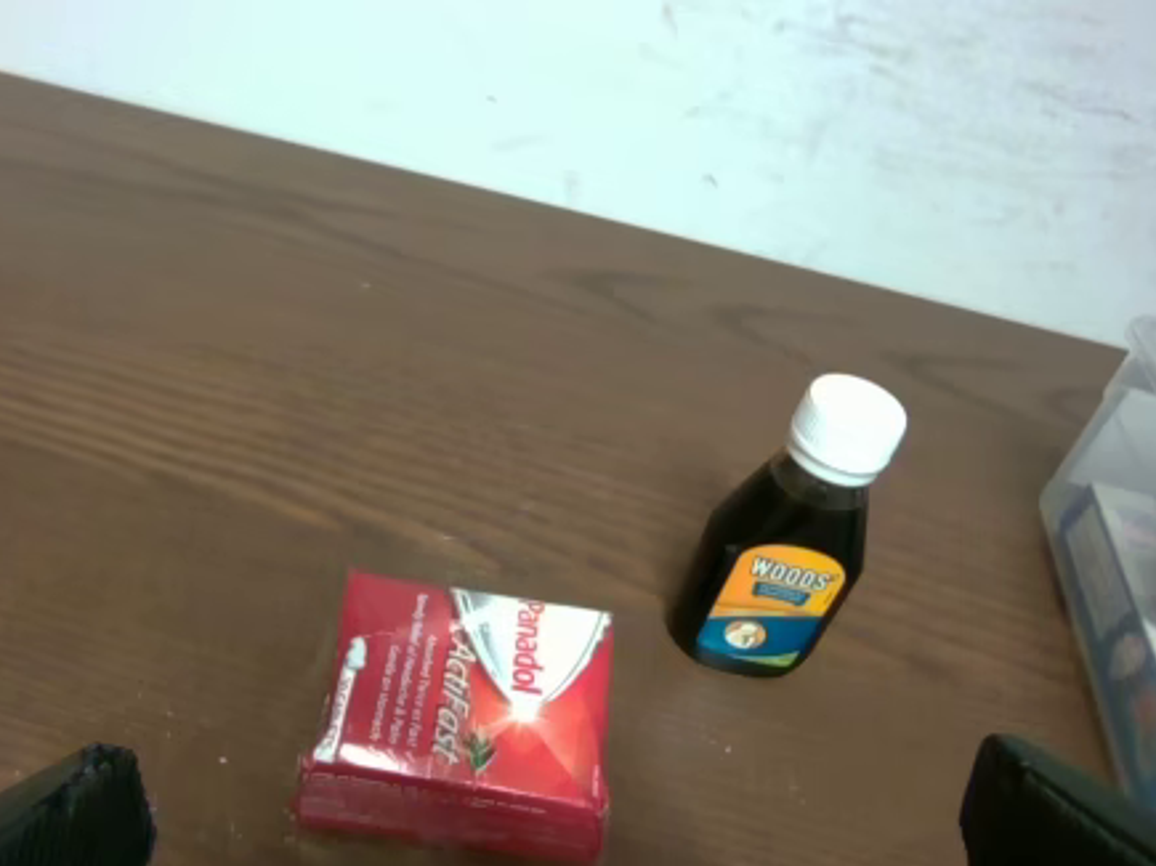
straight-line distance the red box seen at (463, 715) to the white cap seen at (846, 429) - 0.14 metres
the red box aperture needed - 0.08 metres
